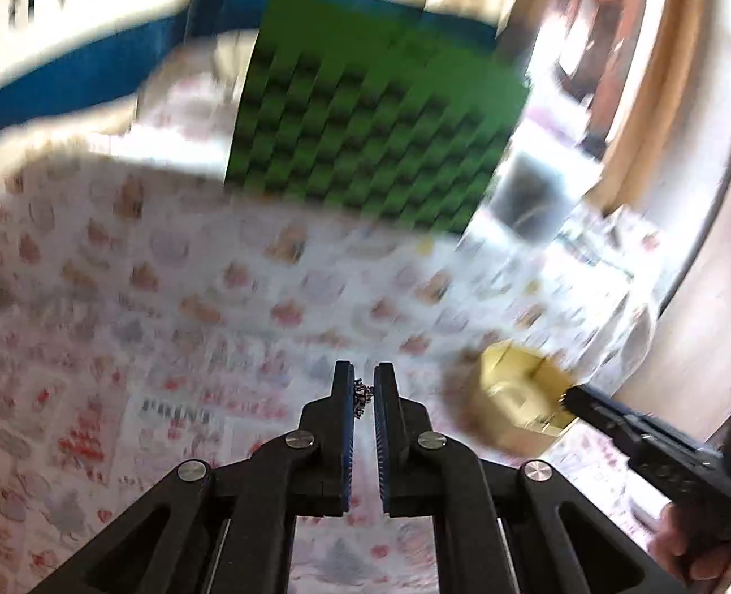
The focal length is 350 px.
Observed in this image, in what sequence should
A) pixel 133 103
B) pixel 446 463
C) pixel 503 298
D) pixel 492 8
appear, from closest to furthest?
pixel 446 463 → pixel 133 103 → pixel 492 8 → pixel 503 298

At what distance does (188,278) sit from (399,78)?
22.0 centimetres

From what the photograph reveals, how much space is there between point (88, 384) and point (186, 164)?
181 millimetres

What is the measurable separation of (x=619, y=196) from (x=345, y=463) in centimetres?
59.7

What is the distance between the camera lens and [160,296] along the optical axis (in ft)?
0.876

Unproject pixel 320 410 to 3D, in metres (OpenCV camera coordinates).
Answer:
(-0.012, 0.032, 0.093)

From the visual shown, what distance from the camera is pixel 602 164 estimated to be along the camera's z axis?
1.431 ft

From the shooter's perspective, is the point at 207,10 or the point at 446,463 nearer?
the point at 446,463

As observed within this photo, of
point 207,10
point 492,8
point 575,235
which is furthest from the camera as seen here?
point 575,235

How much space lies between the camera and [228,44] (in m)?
0.171

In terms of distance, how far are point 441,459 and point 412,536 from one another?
0.180 metres

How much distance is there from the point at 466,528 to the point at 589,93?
1.126 m

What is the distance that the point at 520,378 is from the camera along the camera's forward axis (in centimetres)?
37.0

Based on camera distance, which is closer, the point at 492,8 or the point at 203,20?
the point at 203,20

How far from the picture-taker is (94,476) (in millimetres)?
147

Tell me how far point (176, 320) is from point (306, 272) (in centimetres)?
12.9

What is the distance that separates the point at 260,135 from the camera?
184mm

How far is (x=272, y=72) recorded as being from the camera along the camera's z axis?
160mm

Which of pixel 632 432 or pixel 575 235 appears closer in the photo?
pixel 632 432

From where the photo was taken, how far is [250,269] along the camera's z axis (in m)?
0.266

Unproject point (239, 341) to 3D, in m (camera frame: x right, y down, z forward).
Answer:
(-0.109, 0.040, 0.286)

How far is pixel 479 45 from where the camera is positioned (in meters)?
0.233

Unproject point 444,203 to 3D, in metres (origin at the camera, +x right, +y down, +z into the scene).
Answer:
(0.055, -0.064, 0.231)
